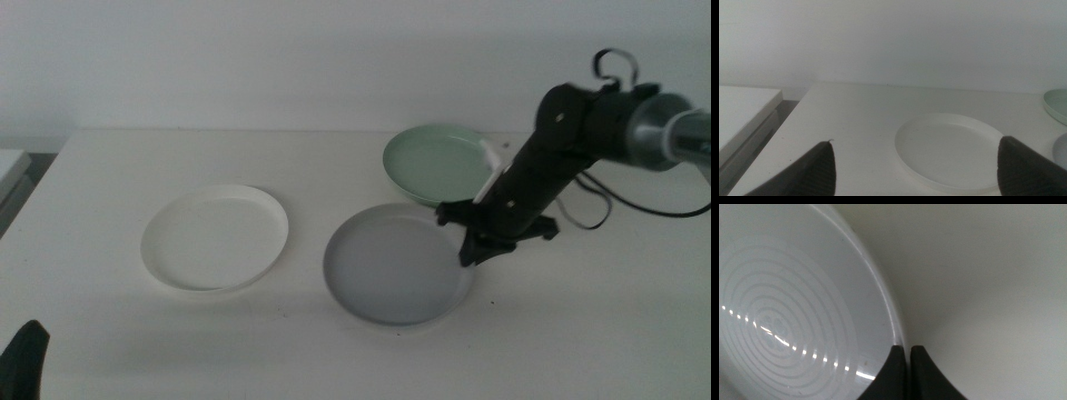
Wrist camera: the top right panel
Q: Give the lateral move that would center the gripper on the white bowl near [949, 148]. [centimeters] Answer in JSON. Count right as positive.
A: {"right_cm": 6.4}
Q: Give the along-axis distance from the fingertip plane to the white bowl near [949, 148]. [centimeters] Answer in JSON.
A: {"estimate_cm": 27.6}
